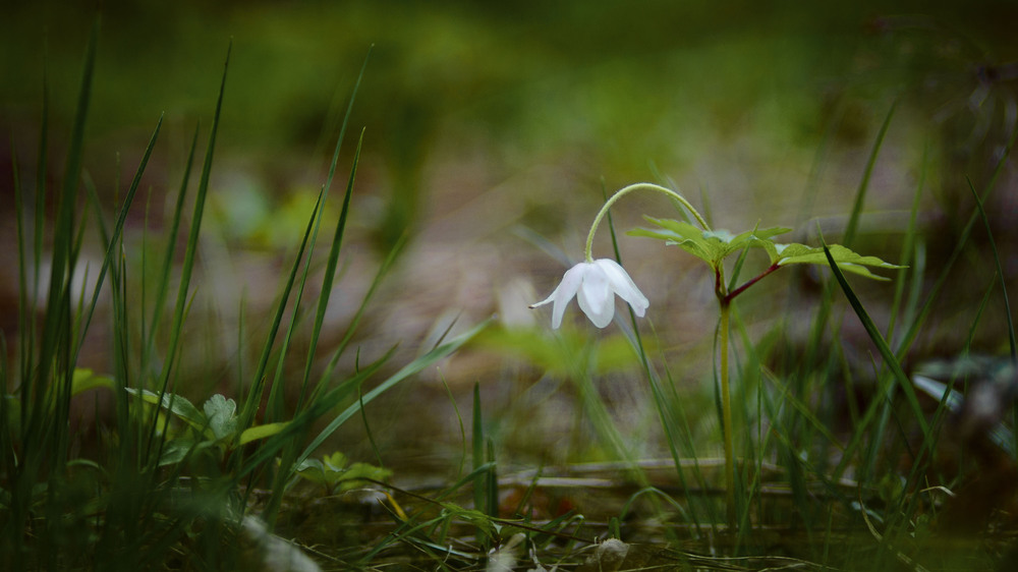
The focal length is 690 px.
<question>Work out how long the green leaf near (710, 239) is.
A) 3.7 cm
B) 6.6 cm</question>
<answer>A</answer>
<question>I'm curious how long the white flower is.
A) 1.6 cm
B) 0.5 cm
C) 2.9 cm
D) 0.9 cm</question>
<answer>C</answer>
